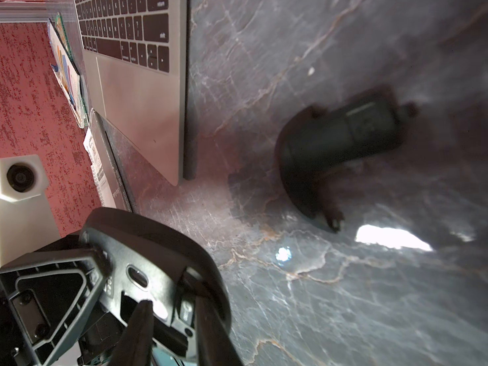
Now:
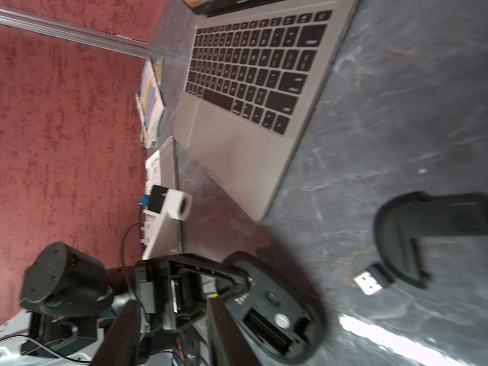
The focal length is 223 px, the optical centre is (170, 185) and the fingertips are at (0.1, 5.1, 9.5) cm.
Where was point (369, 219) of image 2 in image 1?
[271, 156]
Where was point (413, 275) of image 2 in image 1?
[321, 217]
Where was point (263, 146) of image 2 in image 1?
[158, 93]
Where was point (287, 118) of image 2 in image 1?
[166, 48]
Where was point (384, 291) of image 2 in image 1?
[301, 241]
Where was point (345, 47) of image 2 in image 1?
out of view
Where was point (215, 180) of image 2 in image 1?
[134, 146]
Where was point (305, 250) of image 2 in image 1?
[225, 207]
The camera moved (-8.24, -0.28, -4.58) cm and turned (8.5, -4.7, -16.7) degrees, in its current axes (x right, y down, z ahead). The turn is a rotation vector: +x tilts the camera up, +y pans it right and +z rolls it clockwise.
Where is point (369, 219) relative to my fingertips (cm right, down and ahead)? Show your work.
In image 1: (271, 156)
Lens distortion: small
Corrected for the turn = (271, 156) rotated by (-8.5, 4.7, 16.7) degrees = (293, 223)
Disparity in x = 293 - 369 = -76 px
Pixels from centre = 293 - 170 = 123 px
Depth = (focal length × move right - pixels from centre × move ahead) / disparity = (223 × (-8.24) - 123 × (-4.58)) / (-76) = (-1837.52 - (-563.34)) / (-76) = -1274.18 / (-76) = 16.8 cm
Right of the camera = (x - centre x) × depth / focal length = (369 - 170) × 16.8 / 223 = 15.0 cm
Down from the camera = (y - centre y) × depth / focal length = (219 - 185) × 16.8 / 223 = 2.6 cm
From the fingertips = (right, down, depth) - fingertips = (15.0, 2.6, 16.8) - (0.1, 5.1, 9.5) = (14.9, -2.5, 7.3) cm
Is that point where the fingertips would close? no
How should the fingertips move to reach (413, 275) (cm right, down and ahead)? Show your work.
In image 1: (321, 217)
Lens distortion: small
Corrected for the turn = (321, 217) rotated by (-8.5, 4.7, 16.7) degrees = (335, 305)
Disparity in x = 335 - 413 = -78 px
Pixels from centre = 335 - 170 = 165 px
Depth = (focal length × move right - pixels from centre × move ahead) / disparity = (223 × (-8.24) - 165 × (-4.58)) / (-78) = (-1837.52 - (-755.7)) / (-78) = -1081.82 / (-78) = 13.9 cm
Right of the camera ≈ 15.2 cm
Down from the camera ≈ 5.2 cm
From the fingertips = (right, down, depth) - fingertips = (15.2, 5.2, 13.9) - (0.1, 5.1, 9.5) = (15.1, 0.1, 4.4) cm
Is that point where the fingertips would close? no
